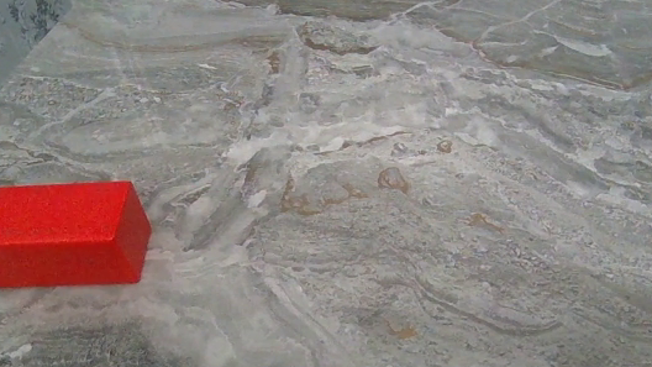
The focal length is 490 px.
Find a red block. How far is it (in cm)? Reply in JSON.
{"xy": [52, 234], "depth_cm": 17.2}
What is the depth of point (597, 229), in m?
0.193
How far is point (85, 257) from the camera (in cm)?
17.7
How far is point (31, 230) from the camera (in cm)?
17.4
